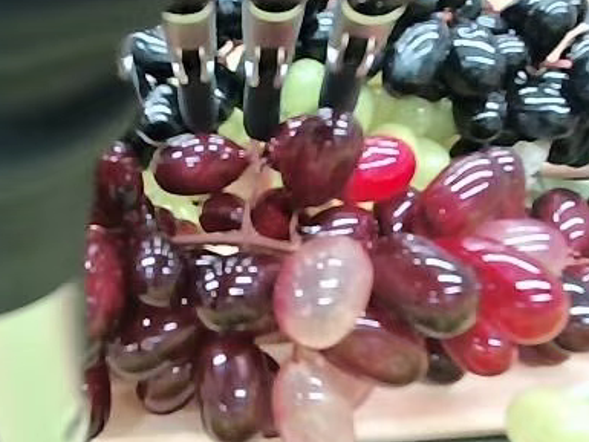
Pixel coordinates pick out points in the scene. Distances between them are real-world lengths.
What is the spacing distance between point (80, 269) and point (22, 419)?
2.5 cm

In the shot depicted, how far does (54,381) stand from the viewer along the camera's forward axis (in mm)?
67

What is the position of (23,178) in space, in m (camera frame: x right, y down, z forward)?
(-0.030, -0.005, 0.050)

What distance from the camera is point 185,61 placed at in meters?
0.157

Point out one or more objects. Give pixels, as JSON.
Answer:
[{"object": "black grapes", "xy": [536, 42]}, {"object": "red grapes", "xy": [354, 271]}]

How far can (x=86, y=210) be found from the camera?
0.062 metres

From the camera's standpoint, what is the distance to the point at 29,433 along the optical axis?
2.69 inches

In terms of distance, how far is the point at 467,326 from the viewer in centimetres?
12.8

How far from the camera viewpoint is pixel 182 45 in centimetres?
15.1

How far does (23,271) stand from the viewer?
0.185 feet

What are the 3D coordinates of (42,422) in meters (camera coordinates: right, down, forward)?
(-0.039, 0.031, 0.069)

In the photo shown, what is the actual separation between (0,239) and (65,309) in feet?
0.054

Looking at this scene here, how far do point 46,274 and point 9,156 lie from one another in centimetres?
1.8

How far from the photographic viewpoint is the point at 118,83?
0.056 m
